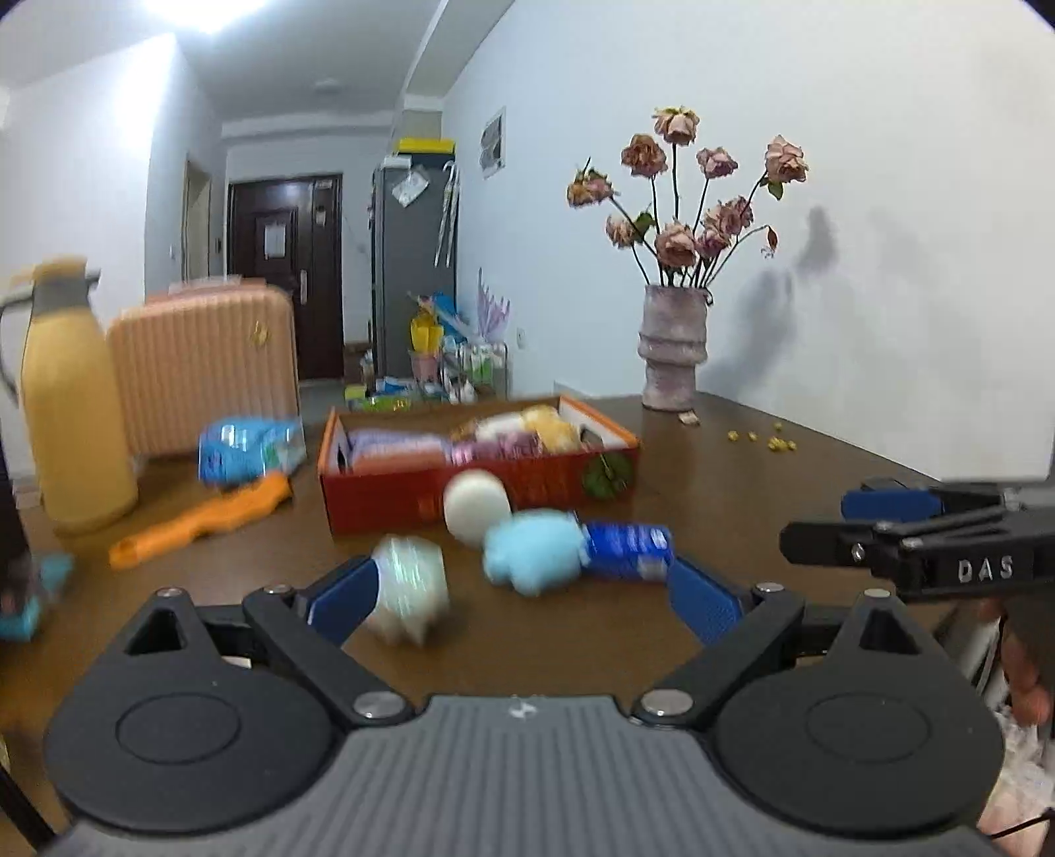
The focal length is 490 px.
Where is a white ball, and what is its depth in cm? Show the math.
Pixel: (477, 506)
Edges: (448, 531), (499, 480)
Size in the image = √((499 − 448)² + (531 − 480)²) = 72 px
Physical size ≈ 6.5 cm
Distance from the camera = focal length × physical size / size in the image = 490 × 6.5 / 72 = 44.2 cm
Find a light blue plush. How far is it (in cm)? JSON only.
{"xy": [535, 548], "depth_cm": 38.3}
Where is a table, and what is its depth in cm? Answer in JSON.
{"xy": [759, 462], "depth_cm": 66.4}
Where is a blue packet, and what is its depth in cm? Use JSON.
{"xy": [627, 549], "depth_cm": 39.5}
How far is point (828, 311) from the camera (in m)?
0.77
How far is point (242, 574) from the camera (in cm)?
37.5
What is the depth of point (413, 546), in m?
0.34
